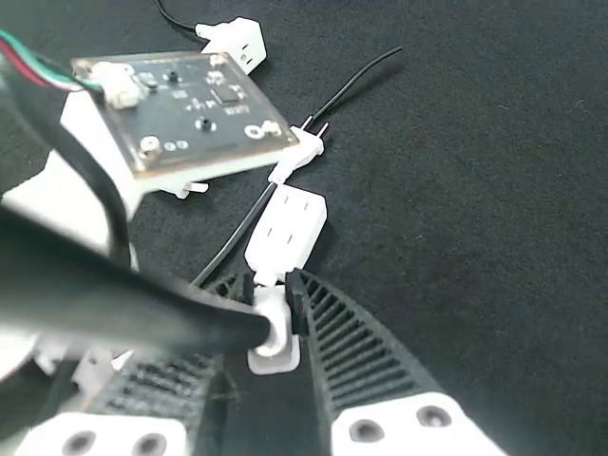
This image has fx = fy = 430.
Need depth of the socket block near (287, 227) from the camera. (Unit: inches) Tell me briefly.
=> It's roughly 9.0 inches from the lens.
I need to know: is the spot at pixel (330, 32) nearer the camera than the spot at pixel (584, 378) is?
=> No.
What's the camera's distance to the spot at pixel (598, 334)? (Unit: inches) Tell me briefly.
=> Around 8.1 inches.
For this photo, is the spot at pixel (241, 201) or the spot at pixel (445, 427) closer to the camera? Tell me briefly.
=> The spot at pixel (445, 427) is nearer.
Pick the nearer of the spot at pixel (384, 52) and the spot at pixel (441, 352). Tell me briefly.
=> The spot at pixel (441, 352) is the nearer one.
